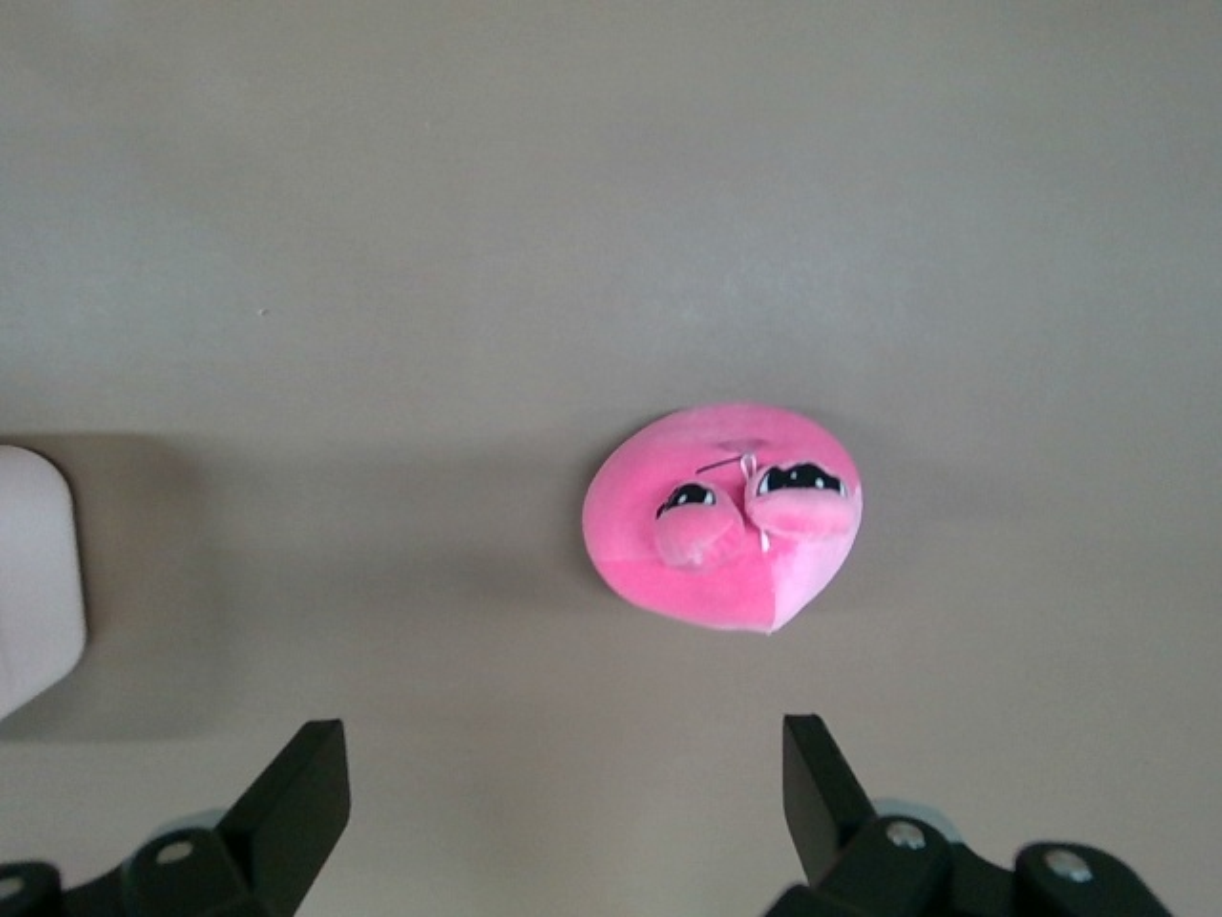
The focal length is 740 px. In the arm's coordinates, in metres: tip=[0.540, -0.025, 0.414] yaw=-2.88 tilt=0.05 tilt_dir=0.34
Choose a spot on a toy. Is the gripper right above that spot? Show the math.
Toy: at (722, 516)
Going straight down, the gripper lands at: (617, 495)
Offset right in the picture ≈ 0.059 m
Offset up in the picture ≈ 0.003 m
Picture right, in the arm's axes = (cos(yaw), sin(yaw)) = (cos(-2.88), sin(-2.88)) = (-0.966, -0.259)
Picture up, in the arm's axes = (-sin(yaw), cos(yaw)) = (0.259, -0.966)
Move = offset right × picture right + offset up × picture up = 0.059 × (-0.966, -0.259) + 0.003 × (0.259, -0.966) = (-0.056, -0.018) m
Target = tip + move = (0.540, -0.025) + (-0.056, -0.018) = (0.484, -0.043) m
Length of the move = √((-0.056)² + (-0.018)²) = 0.059 m
Lined up (within 0.02 m)? 0.059 ≥ 0.02, so no
